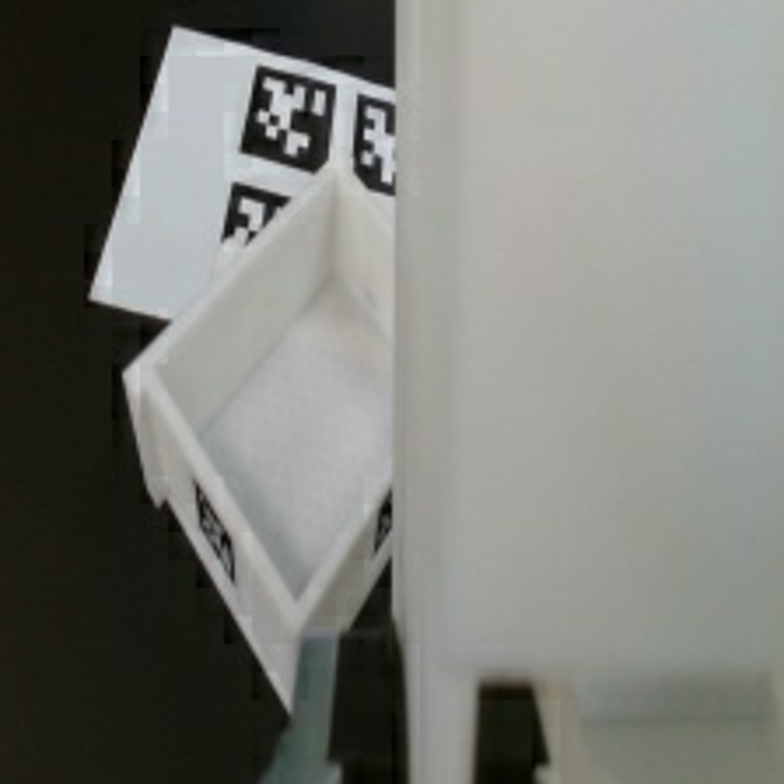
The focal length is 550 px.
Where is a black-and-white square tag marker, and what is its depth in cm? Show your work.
Position in the image: (288, 117)
Edges: (251, 110), (329, 129)
Apparent span = √((329 − 251)² + (129 − 110)²) = 80 px
Real span ≈ 4.5 cm
Distance from the camera = focal length × real span / apparent span = 550 × 4.5 / 80 = 30.9 cm
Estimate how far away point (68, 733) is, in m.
0.190
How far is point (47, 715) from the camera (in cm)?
19.1
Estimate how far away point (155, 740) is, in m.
0.194
